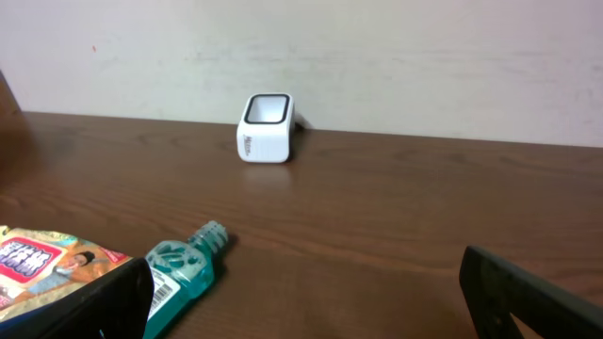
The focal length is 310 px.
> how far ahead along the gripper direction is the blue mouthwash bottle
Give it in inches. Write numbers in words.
six inches
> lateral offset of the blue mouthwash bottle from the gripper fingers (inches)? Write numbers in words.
left four inches
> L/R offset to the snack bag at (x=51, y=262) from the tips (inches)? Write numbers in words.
left ten inches
